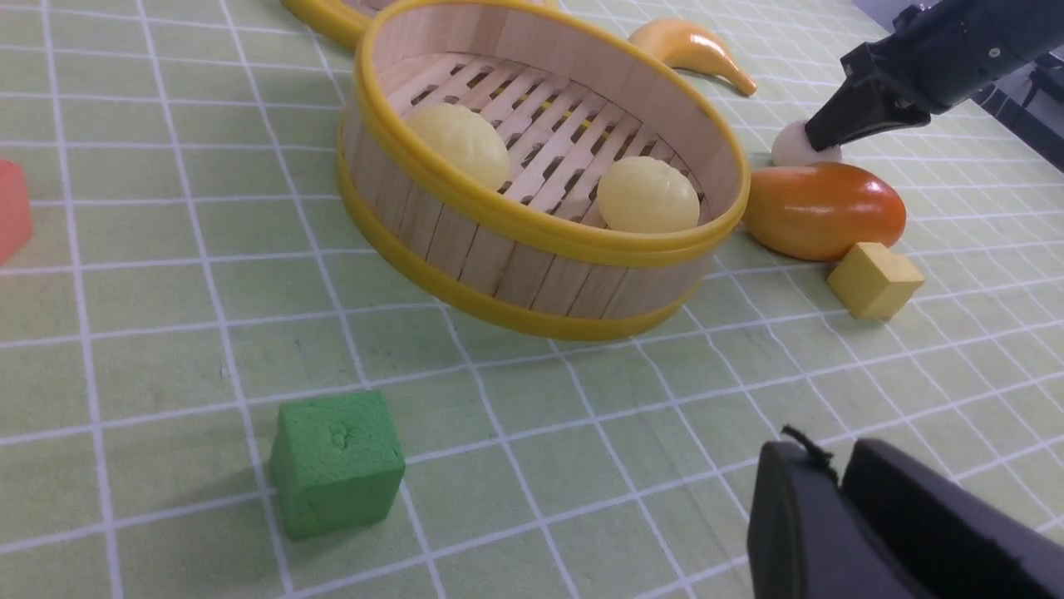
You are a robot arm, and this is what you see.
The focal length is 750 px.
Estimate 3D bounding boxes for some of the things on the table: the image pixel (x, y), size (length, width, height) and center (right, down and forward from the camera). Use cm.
green block: [337, 462], [3.7, 3.6, 3.3], [-6.9, 5.9, 26.0] cm

